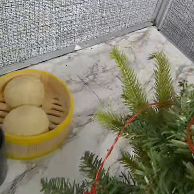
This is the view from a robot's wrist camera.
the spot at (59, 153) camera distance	50.7cm
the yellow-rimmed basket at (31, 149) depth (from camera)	47.1cm
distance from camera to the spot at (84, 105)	58.8cm
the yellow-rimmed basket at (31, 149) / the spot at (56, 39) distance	31.7cm
